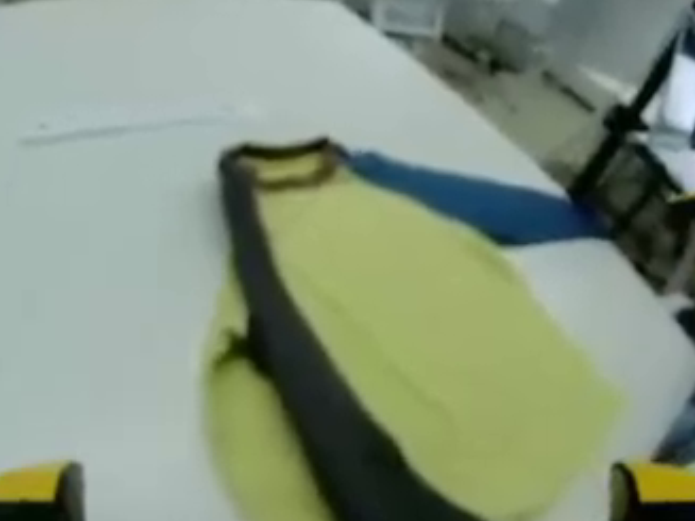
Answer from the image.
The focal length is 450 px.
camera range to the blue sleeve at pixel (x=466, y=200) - 54.1 cm.
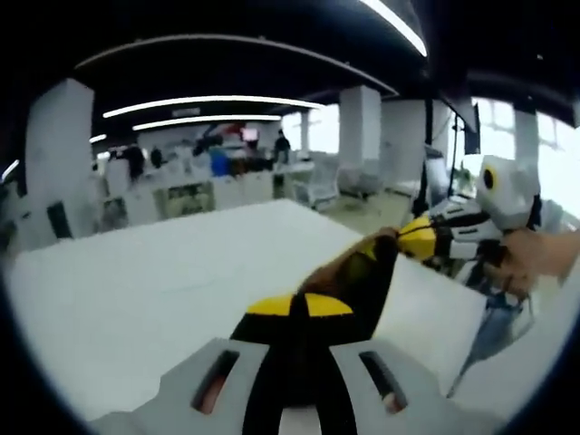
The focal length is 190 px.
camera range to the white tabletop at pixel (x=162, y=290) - 40.5 cm.
